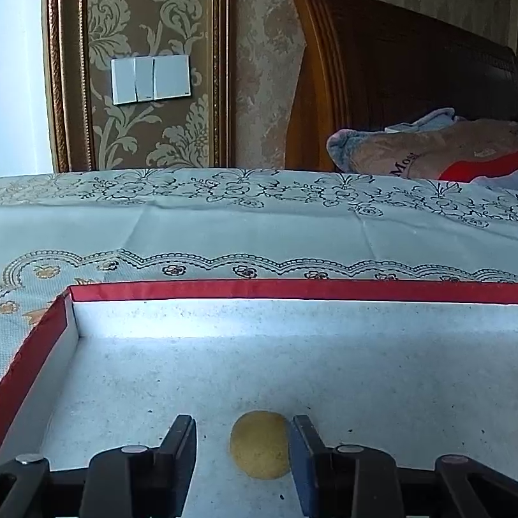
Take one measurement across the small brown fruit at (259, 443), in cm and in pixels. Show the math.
Actual span ≈ 2.9 cm
Opposite edges: (259, 411), (259, 479)
Span in the image = 479 − 411 = 68 px
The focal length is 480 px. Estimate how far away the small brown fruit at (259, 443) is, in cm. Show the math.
Distance = focal length × actual span ÷ span in the image = 480 × 2.9 ÷ 68 = 20.5 cm
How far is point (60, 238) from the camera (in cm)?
40.4
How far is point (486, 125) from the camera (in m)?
1.46
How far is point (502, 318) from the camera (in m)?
0.28
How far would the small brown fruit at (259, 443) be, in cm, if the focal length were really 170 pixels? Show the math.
Distance = focal length × actual span ÷ span in the image = 170 × 2.9 ÷ 68 = 7.2 cm
